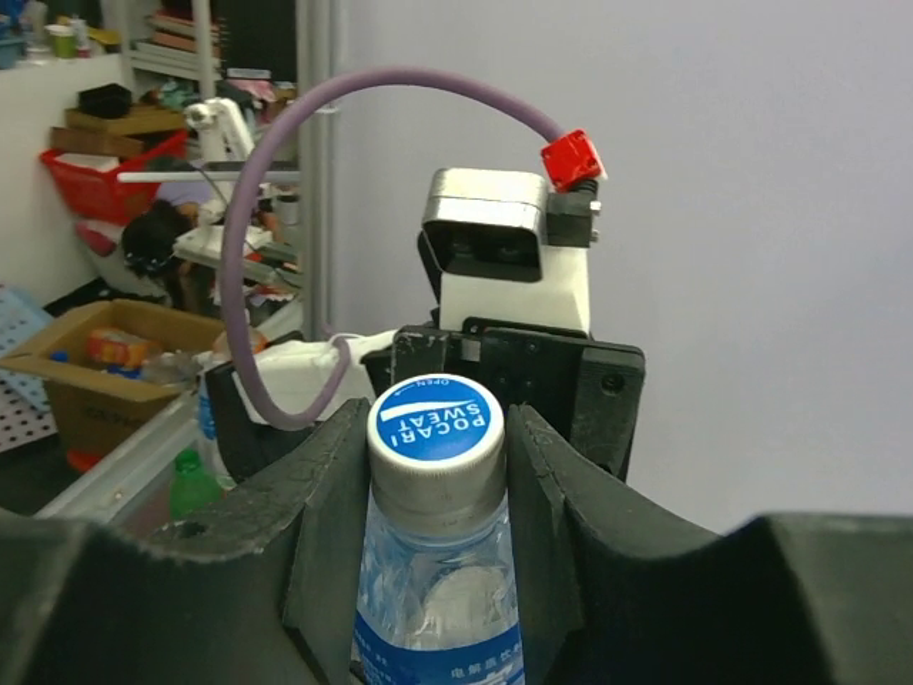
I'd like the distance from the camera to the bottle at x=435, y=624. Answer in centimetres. 13.7 cm.
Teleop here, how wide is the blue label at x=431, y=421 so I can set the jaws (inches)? 0.9 in.
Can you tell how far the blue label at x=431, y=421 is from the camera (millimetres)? 128 mm.
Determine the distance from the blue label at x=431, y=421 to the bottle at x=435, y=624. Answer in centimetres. 4.7 cm.
